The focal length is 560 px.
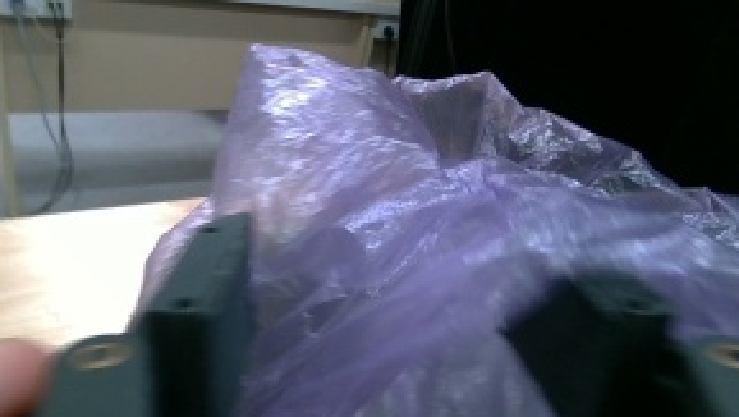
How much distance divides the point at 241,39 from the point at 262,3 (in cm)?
12.4

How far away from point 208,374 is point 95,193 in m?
1.894

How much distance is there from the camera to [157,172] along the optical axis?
196.5 centimetres

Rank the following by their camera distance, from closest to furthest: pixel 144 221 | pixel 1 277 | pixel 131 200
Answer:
pixel 1 277 < pixel 144 221 < pixel 131 200

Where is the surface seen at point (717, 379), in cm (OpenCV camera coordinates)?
(3.8, 1.9, 6.3)

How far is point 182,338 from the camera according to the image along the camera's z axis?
2.72 inches

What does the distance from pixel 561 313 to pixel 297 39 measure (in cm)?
186.4

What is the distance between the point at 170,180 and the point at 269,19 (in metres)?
0.663

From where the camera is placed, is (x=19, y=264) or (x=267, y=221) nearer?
(x=267, y=221)

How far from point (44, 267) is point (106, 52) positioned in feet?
4.045

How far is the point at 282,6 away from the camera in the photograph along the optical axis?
5.721 ft

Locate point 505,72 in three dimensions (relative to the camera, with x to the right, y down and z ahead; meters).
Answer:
(0.357, -0.359, 1.514)

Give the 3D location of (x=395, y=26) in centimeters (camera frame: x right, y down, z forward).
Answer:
(8.7, -65.1, 202.4)

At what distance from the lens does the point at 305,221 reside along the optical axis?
4.81 inches

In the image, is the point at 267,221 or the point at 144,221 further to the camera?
the point at 144,221

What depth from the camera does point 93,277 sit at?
1.467ft

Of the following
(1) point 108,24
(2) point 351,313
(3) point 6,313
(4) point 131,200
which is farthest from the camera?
(4) point 131,200

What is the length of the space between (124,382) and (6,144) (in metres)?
1.783

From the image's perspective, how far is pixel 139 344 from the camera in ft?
0.210

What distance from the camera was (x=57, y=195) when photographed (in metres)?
1.684

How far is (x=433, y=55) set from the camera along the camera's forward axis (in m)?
1.636

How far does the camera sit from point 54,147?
191.9 centimetres

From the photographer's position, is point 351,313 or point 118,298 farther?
point 118,298
